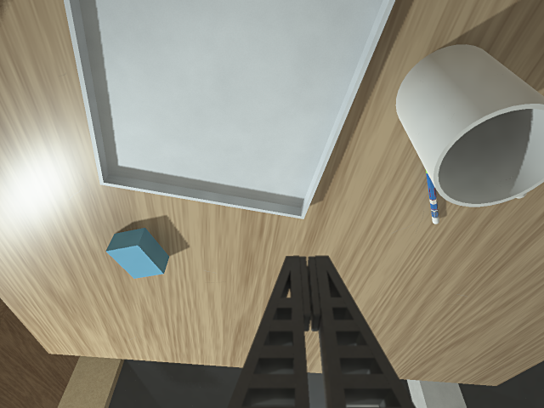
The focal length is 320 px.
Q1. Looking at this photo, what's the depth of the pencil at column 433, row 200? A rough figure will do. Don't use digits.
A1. Thirty-five centimetres.

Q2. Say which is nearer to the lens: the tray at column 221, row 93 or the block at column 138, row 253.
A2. The tray.

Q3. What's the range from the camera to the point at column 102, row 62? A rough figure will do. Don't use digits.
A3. Twenty-six centimetres.

